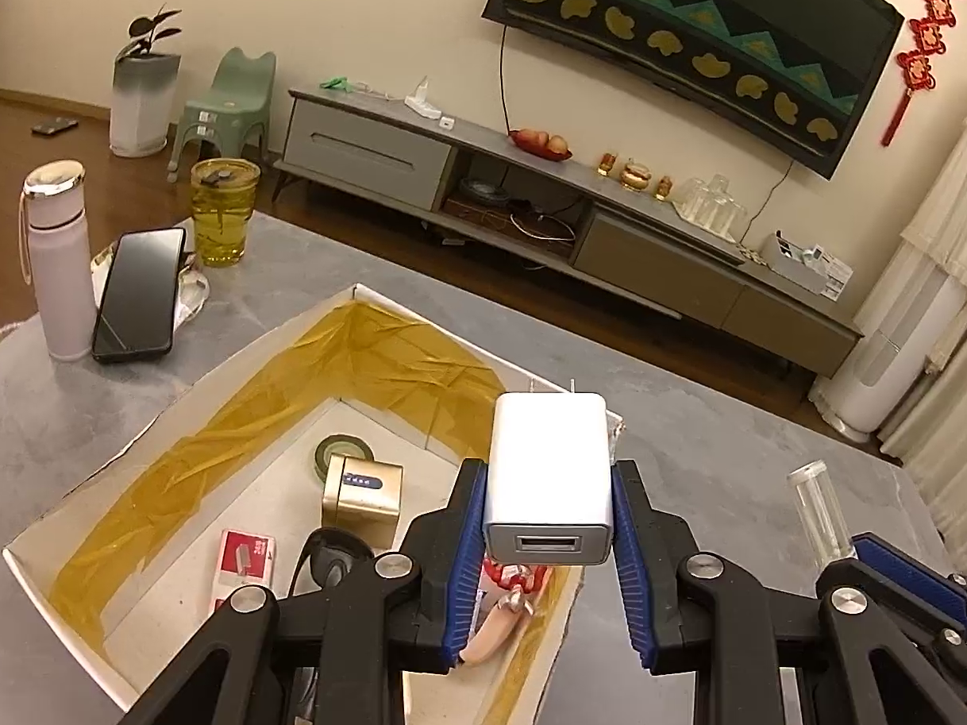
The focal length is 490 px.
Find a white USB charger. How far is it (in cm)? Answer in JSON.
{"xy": [550, 480], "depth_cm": 11.0}
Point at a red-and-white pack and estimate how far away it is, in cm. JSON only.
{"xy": [246, 560], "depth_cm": 24.2}
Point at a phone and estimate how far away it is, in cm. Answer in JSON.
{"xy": [138, 292], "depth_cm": 34.9}
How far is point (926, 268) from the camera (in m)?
1.47
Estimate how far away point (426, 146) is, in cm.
145.0
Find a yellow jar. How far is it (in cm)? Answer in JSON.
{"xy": [222, 210], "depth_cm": 44.6}
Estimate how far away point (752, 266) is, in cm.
169.0
